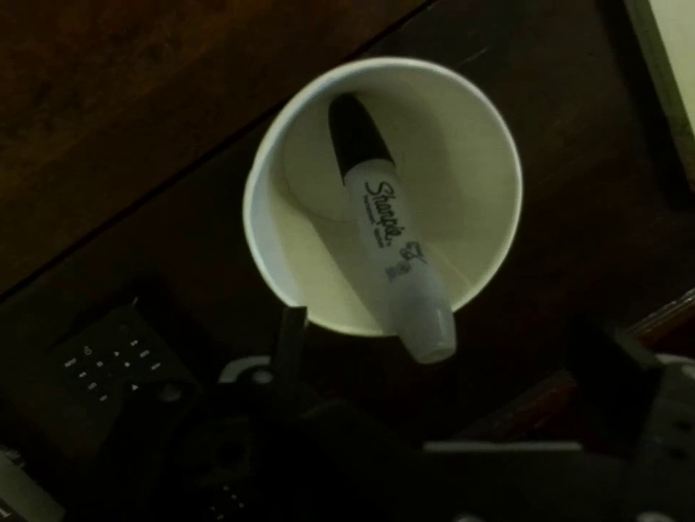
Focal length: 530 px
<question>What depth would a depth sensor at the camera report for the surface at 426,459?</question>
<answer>8.4 centimetres</answer>
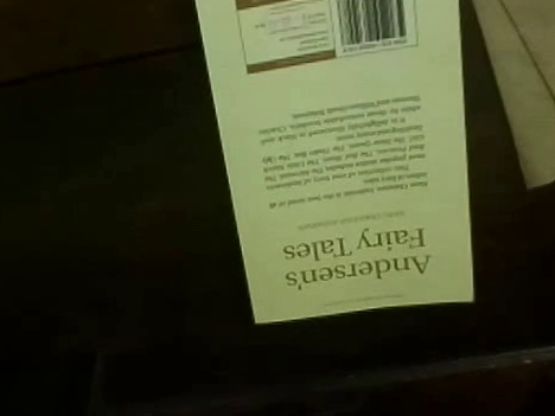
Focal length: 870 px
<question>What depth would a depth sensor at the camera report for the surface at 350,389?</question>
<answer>56.4 centimetres</answer>
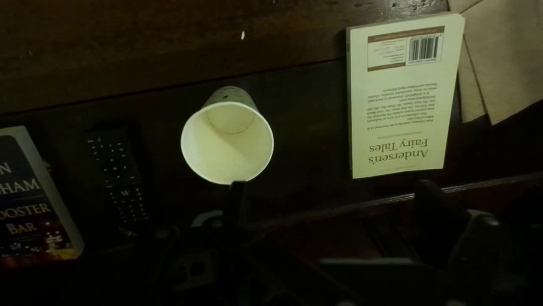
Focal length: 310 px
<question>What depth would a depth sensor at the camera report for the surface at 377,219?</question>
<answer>47.7 centimetres</answer>
